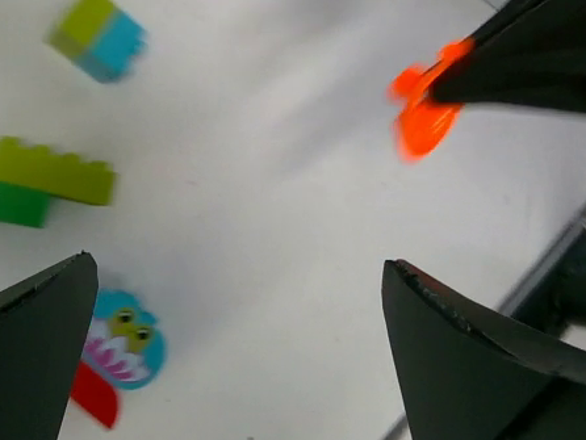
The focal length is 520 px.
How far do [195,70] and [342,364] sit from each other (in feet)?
0.837

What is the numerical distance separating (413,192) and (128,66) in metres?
0.272

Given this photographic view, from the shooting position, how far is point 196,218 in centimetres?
34.0

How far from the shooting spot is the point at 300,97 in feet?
1.279

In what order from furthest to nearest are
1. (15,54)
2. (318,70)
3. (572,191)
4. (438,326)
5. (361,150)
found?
(572,191), (361,150), (318,70), (15,54), (438,326)

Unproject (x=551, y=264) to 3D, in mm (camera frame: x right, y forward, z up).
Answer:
(297, 612, -51)

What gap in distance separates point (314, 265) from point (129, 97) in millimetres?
186

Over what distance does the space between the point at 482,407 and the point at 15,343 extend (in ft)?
0.287

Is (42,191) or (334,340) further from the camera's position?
(334,340)

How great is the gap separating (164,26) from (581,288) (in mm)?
541

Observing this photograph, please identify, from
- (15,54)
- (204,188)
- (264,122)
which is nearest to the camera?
(15,54)

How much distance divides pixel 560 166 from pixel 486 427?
616 mm

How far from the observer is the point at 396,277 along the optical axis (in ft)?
0.467

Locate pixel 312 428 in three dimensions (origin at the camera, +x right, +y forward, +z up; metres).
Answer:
(0.014, 0.404, -0.162)

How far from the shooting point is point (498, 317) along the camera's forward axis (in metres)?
0.103

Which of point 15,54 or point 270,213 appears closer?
point 15,54

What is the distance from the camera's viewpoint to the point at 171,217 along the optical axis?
329 mm

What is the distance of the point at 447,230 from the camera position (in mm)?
499

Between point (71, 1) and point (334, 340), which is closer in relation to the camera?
point (71, 1)

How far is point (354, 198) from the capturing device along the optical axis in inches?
16.74

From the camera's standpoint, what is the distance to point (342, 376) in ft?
1.385

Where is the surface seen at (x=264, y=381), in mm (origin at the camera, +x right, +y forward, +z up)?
(-21, 376, -117)

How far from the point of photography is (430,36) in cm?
48.0
